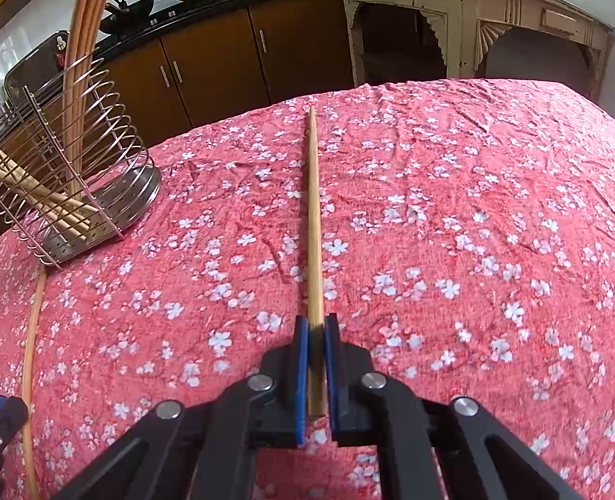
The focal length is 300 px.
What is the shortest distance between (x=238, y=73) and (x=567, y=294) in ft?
4.323

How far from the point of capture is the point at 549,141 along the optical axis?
0.205 metres

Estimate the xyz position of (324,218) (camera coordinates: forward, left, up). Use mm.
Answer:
(174, -10, 19)

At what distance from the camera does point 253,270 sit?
157 mm

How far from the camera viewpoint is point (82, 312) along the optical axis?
0.511ft

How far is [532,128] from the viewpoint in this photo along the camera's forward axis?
220 mm

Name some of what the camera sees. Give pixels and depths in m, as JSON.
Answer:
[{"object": "chopstick", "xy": [314, 207], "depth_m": 0.173}, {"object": "pale carved side table", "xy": [472, 18], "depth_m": 0.410}]

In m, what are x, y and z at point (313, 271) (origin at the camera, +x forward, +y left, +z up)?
(0.144, -0.003, -0.010)

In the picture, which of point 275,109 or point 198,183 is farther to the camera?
point 275,109

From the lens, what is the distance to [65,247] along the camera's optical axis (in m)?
0.182

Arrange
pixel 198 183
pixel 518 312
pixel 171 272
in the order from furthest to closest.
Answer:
pixel 198 183, pixel 171 272, pixel 518 312

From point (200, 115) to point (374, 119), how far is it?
3.872ft

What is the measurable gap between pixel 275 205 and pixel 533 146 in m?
0.235

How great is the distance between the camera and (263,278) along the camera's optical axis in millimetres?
152

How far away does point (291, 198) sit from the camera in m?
0.190

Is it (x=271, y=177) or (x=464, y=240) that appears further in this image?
(x=271, y=177)

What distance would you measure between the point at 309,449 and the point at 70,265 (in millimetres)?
226

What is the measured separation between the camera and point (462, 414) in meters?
0.060
